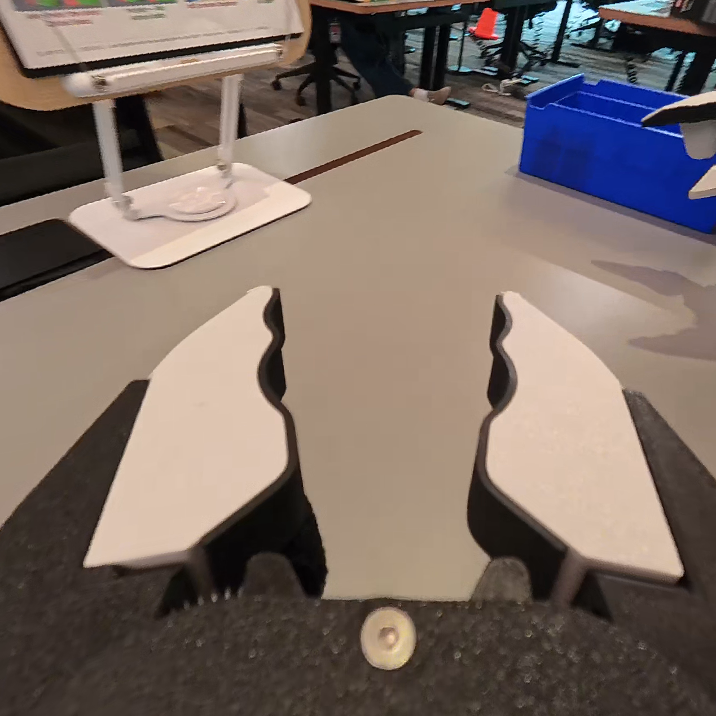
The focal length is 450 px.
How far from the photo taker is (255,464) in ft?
0.250

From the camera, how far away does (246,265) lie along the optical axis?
456mm

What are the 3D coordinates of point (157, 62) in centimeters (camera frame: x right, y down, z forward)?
(-16.9, -25.4, 38.6)

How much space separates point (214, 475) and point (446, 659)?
0.139ft

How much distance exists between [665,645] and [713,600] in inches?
0.40

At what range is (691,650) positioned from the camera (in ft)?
0.171

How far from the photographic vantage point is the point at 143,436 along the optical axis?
8.2cm

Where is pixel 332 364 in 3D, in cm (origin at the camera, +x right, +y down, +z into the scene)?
(-1.8, 0.3, 36.2)

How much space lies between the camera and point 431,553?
0.260 meters

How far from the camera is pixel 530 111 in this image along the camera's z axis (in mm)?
575

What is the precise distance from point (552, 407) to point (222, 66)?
0.458 metres

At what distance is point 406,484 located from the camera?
289 mm

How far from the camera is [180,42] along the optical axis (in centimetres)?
39.3

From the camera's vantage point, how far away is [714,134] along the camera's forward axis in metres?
0.369

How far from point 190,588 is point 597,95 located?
86.3 cm

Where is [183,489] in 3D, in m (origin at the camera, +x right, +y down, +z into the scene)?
(-0.026, 0.019, 0.073)

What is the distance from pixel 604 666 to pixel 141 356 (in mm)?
371
